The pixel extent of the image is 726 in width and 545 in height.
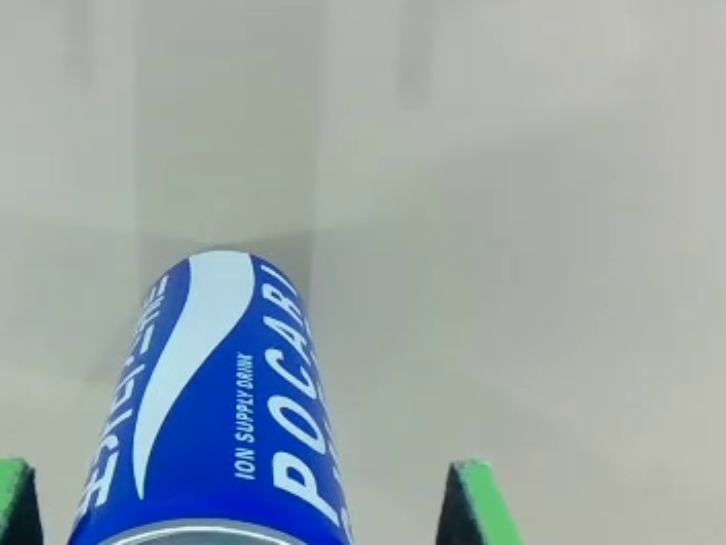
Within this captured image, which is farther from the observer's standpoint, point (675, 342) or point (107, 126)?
point (675, 342)

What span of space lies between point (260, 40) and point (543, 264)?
113 mm

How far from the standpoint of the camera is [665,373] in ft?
0.85

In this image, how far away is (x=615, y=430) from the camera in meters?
0.26

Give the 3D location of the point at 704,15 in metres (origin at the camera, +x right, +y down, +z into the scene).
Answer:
(0.114, -0.083, 0.216)

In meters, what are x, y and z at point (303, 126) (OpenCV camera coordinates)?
(-0.017, -0.042, 0.211)

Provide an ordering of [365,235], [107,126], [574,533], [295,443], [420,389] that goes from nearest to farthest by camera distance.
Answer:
1. [295,443]
2. [107,126]
3. [365,235]
4. [420,389]
5. [574,533]

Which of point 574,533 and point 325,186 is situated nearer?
point 325,186

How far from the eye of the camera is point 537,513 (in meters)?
0.27

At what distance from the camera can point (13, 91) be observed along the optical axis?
195mm

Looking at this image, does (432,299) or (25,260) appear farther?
(432,299)

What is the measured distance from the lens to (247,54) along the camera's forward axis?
0.20 m

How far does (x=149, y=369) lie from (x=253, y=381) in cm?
2.4

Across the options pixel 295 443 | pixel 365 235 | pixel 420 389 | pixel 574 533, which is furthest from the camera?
pixel 574 533

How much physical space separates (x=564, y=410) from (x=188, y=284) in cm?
14.3

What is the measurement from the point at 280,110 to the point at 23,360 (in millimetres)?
116

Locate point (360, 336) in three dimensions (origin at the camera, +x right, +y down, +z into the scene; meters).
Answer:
(0.000, 0.020, 0.236)

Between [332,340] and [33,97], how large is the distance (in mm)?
118

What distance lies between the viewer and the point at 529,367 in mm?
248

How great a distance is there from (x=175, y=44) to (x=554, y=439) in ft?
0.61

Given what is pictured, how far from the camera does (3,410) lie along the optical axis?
0.745ft

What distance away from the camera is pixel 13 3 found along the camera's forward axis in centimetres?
18.6

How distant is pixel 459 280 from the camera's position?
0.23 meters
